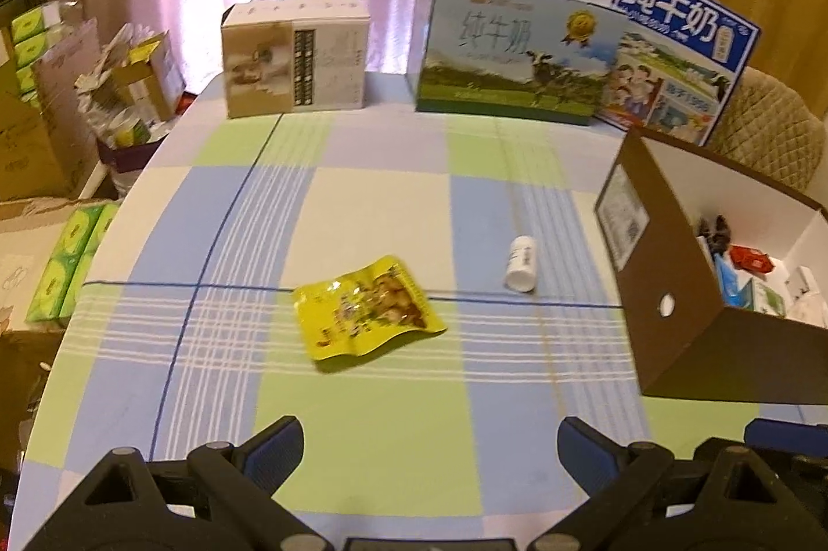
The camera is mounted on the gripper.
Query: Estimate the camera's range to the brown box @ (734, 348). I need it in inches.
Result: 10.4 inches
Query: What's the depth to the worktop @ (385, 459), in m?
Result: 0.268 metres
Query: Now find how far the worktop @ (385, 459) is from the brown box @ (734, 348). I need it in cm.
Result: 26.2 centimetres
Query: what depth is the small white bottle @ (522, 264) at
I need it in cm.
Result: 35.6 centimetres
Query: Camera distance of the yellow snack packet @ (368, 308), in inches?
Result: 12.7 inches
